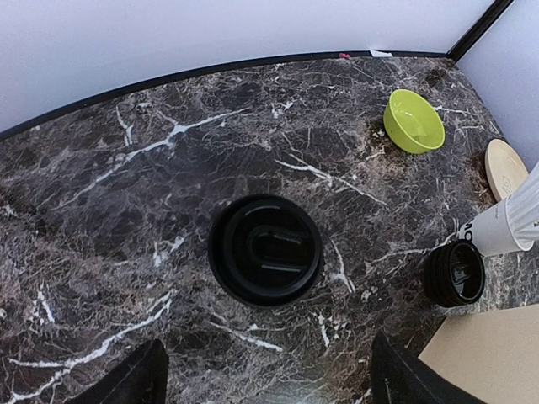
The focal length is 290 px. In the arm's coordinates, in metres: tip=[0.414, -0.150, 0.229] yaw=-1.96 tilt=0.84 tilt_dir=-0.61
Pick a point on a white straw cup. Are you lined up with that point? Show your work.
White straw cup: pixel (493, 233)
Going straight down, the gripper lands at: (222, 329)
Offset right in the picture ≈ 0.366 m
Offset up in the picture ≈ 0.092 m
Picture right, in the arm's axes = (cos(yaw), sin(yaw)) = (cos(-1.96), sin(-1.96)) = (-0.379, -0.925)
Picture up, in the arm's axes = (-sin(yaw), cos(yaw)) = (0.925, -0.379)
Move = offset right × picture right + offset up × picture up = 0.366 × (-0.379, -0.925) + 0.092 × (0.925, -0.379) = (-0.054, -0.373) m
Goal = tip + move = (0.414, -0.150) + (-0.054, -0.373) = (0.360, -0.523) m
Length of the move = √((-0.054)² + (-0.373)²) = 0.377 m
Lined up (within 0.02 m)? 0.377 ≥ 0.02, so no
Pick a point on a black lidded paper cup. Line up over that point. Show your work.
Black lidded paper cup: pixel (265, 250)
Going straight down, the gripper lands at: (222, 329)
Offset right in the picture ≈ 0.020 m
Offset up in the picture ≈ 0.061 m
Picture right, in the arm's axes = (cos(yaw), sin(yaw)) = (cos(-1.96), sin(-1.96)) = (-0.379, -0.925)
Picture up, in the arm's axes = (-sin(yaw), cos(yaw)) = (0.925, -0.379)
Move = offset right × picture right + offset up × picture up = 0.020 × (-0.379, -0.925) + 0.061 × (0.925, -0.379) = (0.049, -0.042) m
Goal = tip + move = (0.414, -0.150) + (0.049, -0.042) = (0.463, -0.192) m
Length of the move = √(0.049² + (-0.042)²) = 0.065 m
Lined up before moving (within 0.02 m)? 0.065 ≥ 0.02, so no
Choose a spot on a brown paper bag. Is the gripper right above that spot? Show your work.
Brown paper bag: pixel (493, 353)
Going straight down, the gripper lands at: (222, 329)
Offset right in the picture ≈ 0.265 m
Offset up in the picture ≈ -0.057 m
Picture right, in the arm's axes = (cos(yaw), sin(yaw)) = (cos(-1.96), sin(-1.96)) = (-0.379, -0.925)
Picture up, in the arm's axes = (-sin(yaw), cos(yaw)) = (0.925, -0.379)
Move = offset right × picture right + offset up × picture up = 0.265 × (-0.379, -0.925) + (-0.057) × (0.925, -0.379) = (-0.153, -0.224) m
Goal = tip + move = (0.414, -0.150) + (-0.153, -0.224) = (0.261, -0.374) m
Length of the move = √((-0.153)² + (-0.224)²) = 0.271 m
Lined up (within 0.02 m)? 0.271 ≥ 0.02, so no
